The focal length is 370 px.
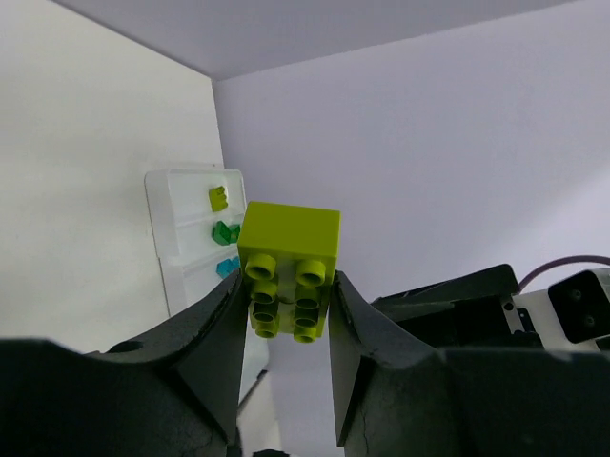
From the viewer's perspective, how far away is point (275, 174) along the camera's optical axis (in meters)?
0.841

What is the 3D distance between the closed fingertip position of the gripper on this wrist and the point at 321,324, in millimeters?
24

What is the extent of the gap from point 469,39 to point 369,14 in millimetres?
228

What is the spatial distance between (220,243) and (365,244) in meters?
0.310

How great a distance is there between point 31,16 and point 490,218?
30.98 inches

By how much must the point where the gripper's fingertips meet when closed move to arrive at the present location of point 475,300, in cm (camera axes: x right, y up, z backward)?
(12.5, -3.0, -10.8)

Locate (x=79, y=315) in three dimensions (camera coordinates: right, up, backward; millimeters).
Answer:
(-265, -100, -436)

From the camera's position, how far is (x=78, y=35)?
1.546 ft

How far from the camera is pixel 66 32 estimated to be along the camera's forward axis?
0.454 m

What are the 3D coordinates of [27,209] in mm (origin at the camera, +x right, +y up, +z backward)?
(-290, 22, -387)

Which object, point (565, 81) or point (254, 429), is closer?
point (565, 81)

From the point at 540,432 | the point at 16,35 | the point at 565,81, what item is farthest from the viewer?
the point at 565,81

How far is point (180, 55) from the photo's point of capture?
0.667 meters

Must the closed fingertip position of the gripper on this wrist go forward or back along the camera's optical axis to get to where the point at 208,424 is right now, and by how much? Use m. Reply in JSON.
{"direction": "back", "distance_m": 0.069}

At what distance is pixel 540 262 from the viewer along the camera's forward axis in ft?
2.417

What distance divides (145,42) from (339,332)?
0.644 m

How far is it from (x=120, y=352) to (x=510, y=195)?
0.802 metres

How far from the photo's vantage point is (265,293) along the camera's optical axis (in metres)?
0.130

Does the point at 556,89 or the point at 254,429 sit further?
the point at 254,429

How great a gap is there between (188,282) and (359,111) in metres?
0.481

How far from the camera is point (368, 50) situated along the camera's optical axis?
2.468 ft

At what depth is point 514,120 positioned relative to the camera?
0.707 metres

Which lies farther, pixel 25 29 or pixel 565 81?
pixel 565 81

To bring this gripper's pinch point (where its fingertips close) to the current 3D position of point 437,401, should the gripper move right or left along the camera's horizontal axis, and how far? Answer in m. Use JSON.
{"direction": "right", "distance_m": 0.021}

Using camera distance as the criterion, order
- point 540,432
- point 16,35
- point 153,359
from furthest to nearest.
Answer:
point 16,35 → point 153,359 → point 540,432

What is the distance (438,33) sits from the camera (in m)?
0.716

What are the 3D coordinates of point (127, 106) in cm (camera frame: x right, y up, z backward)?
(-26.1, 18.5, -54.7)
